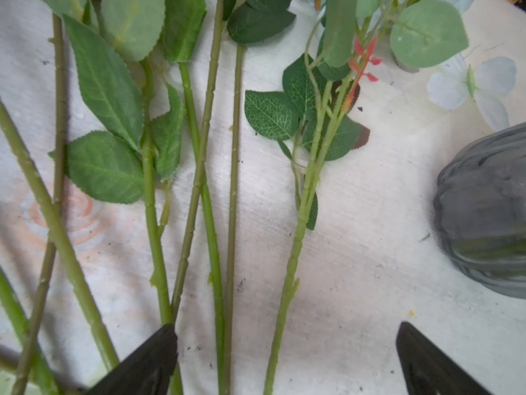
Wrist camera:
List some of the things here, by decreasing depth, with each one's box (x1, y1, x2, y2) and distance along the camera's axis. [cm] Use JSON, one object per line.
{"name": "green artificial flower stem", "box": [291, 122, 303, 211], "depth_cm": 14.3}
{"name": "green artificial flower stem", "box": [306, 73, 353, 208], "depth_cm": 14.1}
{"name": "green artificial flower stem", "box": [158, 179, 172, 239], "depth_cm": 13.0}
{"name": "green artificial flower stem", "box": [11, 13, 68, 395], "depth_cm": 11.5}
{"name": "green artificial flower stem", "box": [140, 59, 183, 395], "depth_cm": 11.3}

